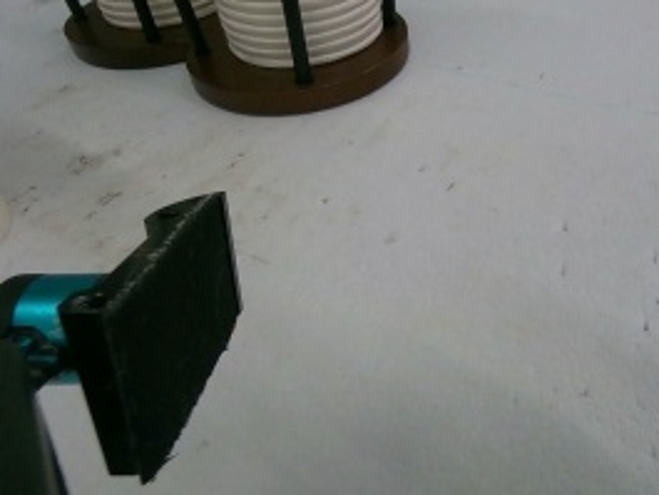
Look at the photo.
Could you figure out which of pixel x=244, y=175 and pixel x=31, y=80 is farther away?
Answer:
Pixel x=31, y=80.
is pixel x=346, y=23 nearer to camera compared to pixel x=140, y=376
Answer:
No.
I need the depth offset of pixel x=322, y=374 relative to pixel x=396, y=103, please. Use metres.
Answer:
-0.089 m.
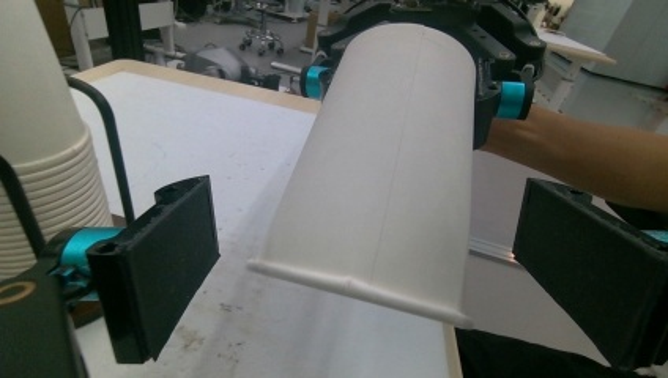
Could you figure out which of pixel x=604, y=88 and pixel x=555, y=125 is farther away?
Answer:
Pixel x=604, y=88.
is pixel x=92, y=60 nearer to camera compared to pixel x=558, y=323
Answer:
No.
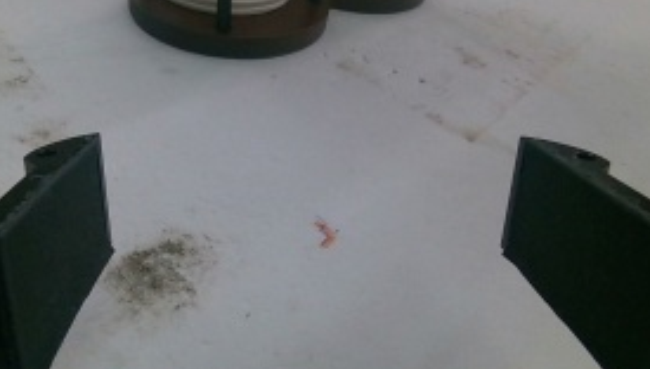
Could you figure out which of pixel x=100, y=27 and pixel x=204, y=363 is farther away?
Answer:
Pixel x=100, y=27.
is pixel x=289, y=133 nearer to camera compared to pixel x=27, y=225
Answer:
No.
